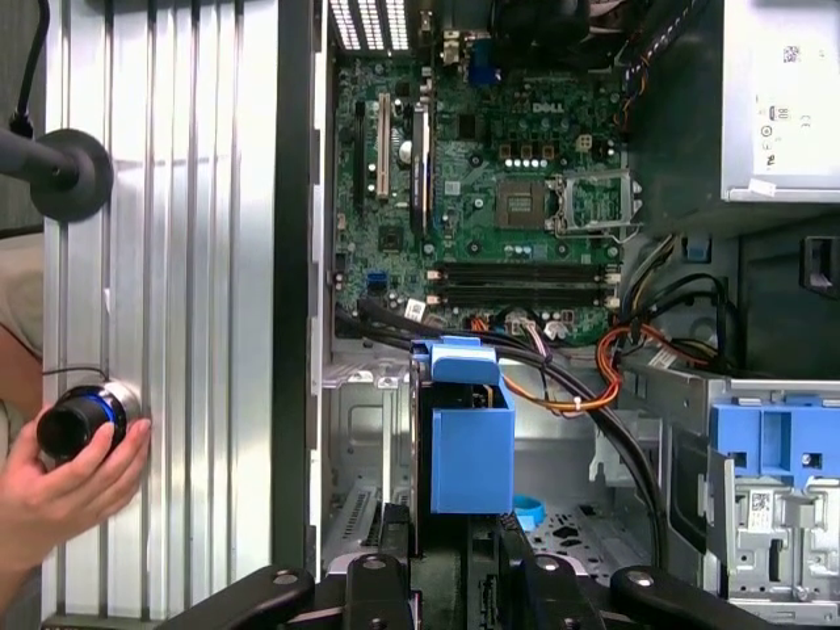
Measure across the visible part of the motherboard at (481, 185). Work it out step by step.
True size ≈ 20.5 cm
Edges: (471, 320), (489, 82)
Size in pixels = √((489 − 471)² + (320 − 82)²) = 239 px
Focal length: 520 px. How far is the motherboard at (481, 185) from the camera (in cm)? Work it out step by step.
Depth = focal length × true size / size in pixels = 520 × 20.5 / 239 = 44.6 cm
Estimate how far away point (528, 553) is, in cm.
11.6
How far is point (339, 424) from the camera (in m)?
0.46
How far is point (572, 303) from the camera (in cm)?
43.8
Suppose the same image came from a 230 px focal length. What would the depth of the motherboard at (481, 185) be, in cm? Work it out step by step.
Depth = focal length × true size / size in pixels = 230 × 20.5 / 239 = 19.7 cm
